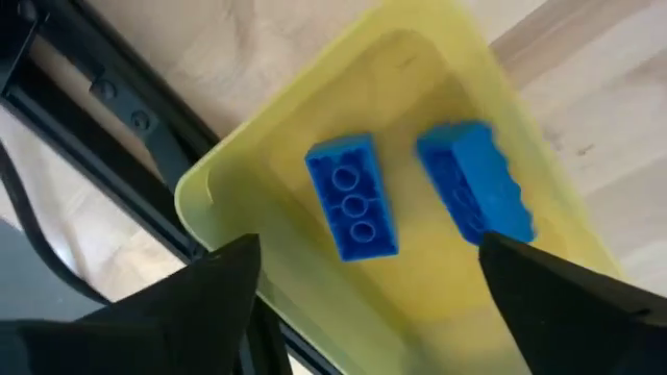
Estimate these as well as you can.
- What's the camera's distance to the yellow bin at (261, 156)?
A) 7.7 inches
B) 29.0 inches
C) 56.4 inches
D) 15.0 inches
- A
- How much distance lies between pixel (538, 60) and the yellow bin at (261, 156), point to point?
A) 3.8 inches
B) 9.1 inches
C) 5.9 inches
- C
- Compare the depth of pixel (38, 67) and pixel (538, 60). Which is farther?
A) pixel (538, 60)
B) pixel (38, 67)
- B
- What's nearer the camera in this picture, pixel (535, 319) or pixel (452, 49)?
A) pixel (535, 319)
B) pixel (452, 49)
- A
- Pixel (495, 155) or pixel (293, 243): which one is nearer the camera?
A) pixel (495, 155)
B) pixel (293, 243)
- A
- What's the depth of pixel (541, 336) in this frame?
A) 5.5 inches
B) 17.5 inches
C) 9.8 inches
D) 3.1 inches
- D
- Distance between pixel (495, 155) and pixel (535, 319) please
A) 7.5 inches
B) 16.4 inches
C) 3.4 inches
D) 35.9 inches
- C
